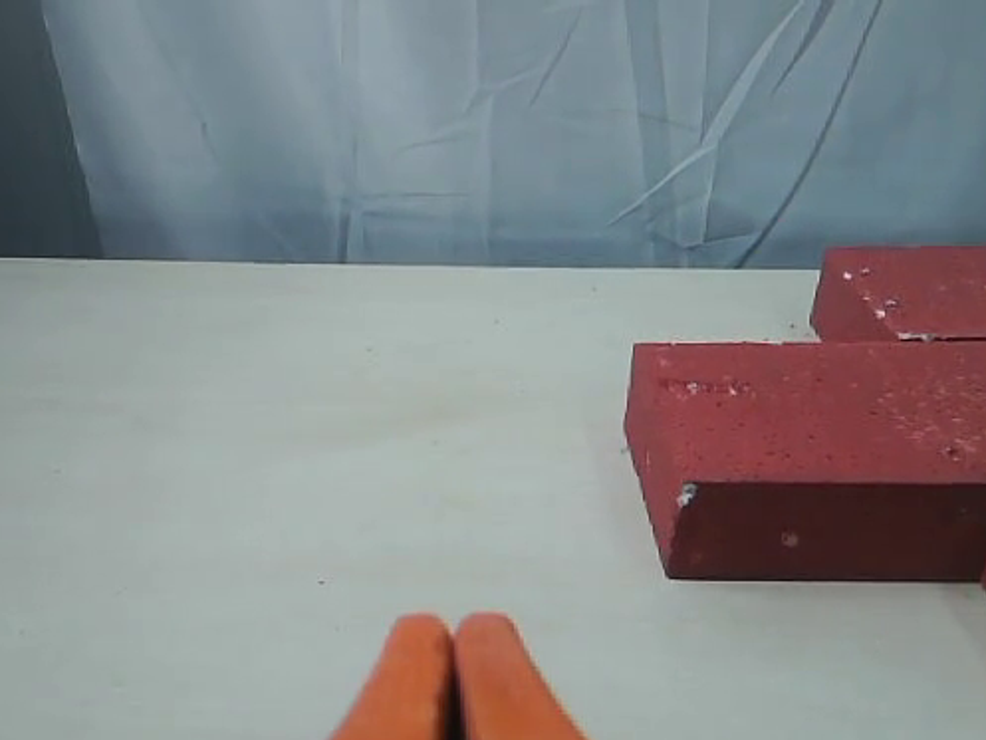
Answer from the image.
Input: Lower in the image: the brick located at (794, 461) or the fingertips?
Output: the fingertips
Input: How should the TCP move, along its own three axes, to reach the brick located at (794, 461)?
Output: 0.137 metres right, 0.074 metres down, 0.256 metres forward
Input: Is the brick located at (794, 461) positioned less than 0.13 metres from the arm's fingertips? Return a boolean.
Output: false
